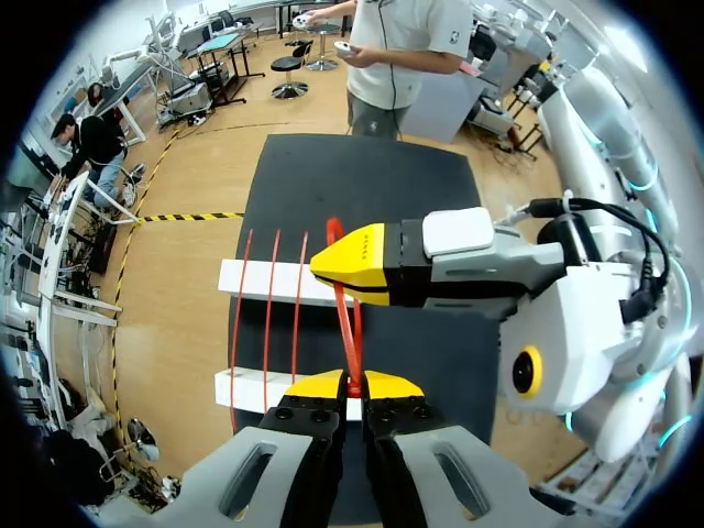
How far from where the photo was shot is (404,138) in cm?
170.5

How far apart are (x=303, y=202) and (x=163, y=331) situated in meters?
1.356

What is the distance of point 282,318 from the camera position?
49.6 centimetres

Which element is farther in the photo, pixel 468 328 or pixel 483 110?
pixel 483 110

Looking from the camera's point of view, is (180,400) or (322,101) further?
(322,101)

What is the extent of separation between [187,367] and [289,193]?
127.4cm

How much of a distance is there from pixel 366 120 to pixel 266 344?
82.3 centimetres

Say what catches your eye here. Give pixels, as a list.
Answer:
- red tape [350, 336]

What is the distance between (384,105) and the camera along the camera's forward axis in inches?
26.13

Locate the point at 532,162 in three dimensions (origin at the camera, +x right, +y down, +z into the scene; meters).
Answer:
(2.085, -1.303, 1.953)

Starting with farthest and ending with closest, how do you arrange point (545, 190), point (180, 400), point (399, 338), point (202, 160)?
point (545, 190) > point (202, 160) > point (180, 400) > point (399, 338)

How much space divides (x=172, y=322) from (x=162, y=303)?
6.41 inches

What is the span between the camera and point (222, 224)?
51.79 inches

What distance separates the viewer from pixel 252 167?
4.736ft

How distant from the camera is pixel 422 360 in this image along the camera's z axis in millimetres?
506

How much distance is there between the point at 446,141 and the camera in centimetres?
174.3

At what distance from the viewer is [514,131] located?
195.5 cm

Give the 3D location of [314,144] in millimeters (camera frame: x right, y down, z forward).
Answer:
(-132, -388, 627)
